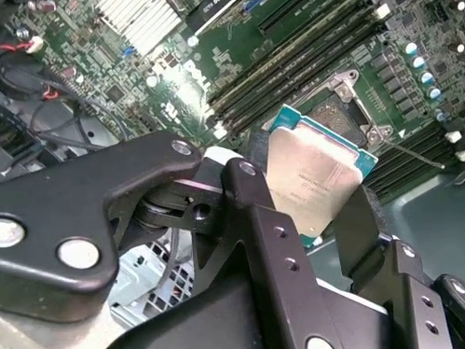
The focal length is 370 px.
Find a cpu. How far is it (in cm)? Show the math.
Pixel: (314, 173)
Edges: (267, 143), (344, 203)
Size in the image = sqrt((344 - 267)^2 + (203 - 143)^2) = 98 px
True size: about 4.1 cm
Depth = focal length * true size / size in the image = 370 * 4.1 / 98 = 15.5 cm
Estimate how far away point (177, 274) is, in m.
0.39
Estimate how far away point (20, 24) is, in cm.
27.4
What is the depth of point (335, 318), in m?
0.08
